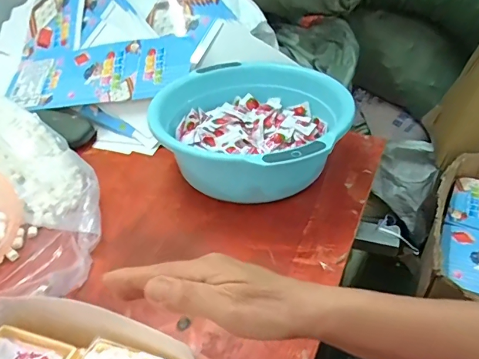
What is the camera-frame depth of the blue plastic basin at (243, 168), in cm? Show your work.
Opposite edges: (147, 120), (353, 120)
Physical span parallel to the image plane ≈ 33.3 cm
Span in the image = 353 − 147 = 206 px
Focal length ≈ 410 px
Depth = focal length × physical span ÷ span in the image = 410 × 33.3 ÷ 206 = 66.3 cm
